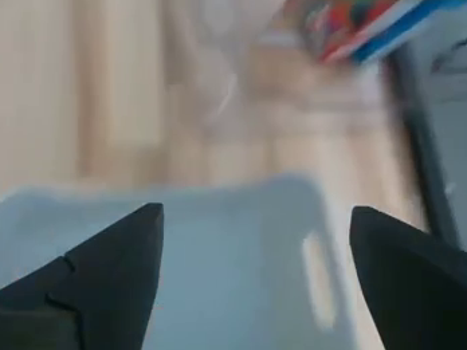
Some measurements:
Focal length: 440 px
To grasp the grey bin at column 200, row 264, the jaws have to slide left.
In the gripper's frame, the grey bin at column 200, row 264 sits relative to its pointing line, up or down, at 135 millimetres down.
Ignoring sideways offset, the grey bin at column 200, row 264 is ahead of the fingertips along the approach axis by 168 millimetres.
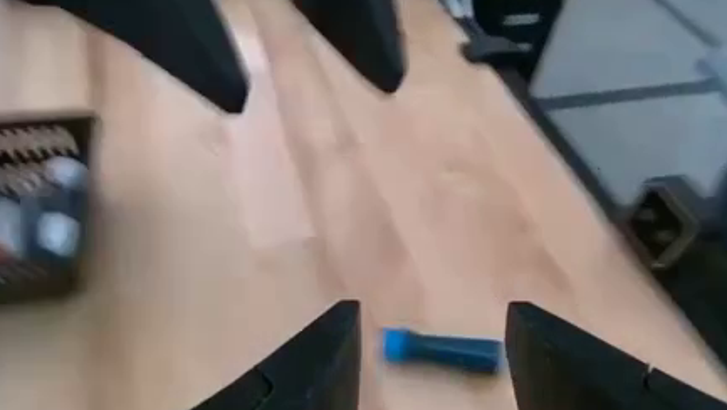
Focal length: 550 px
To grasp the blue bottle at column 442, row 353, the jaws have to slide right.
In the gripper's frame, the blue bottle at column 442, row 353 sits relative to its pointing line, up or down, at 102 millimetres down.
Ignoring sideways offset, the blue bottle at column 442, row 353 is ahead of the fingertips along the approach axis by 154 millimetres.
